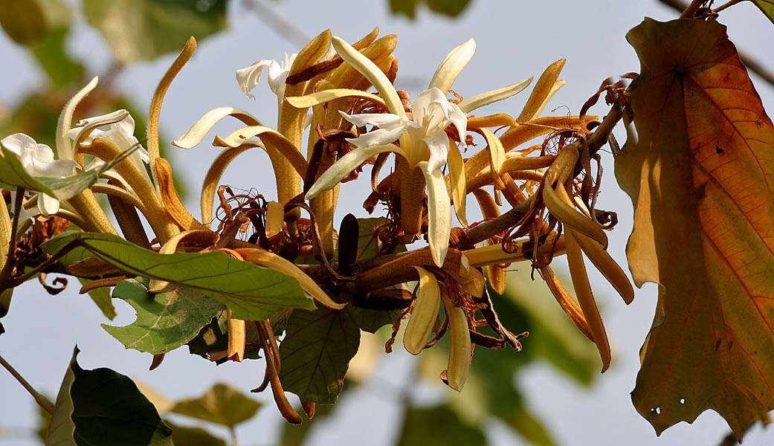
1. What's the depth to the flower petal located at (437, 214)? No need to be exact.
Approximately 36 cm.
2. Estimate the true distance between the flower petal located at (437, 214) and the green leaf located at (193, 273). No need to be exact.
Approximately 7 cm.
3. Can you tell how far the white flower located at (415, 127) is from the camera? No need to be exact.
Approximately 38 cm.
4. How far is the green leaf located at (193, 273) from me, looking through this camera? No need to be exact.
Approximately 36 cm.
